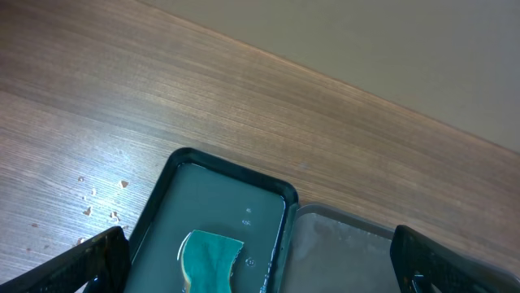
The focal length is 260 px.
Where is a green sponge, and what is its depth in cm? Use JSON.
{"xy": [210, 249], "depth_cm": 32.7}
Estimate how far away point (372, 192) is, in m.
0.441
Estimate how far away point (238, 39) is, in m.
0.528
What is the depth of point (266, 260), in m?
0.356
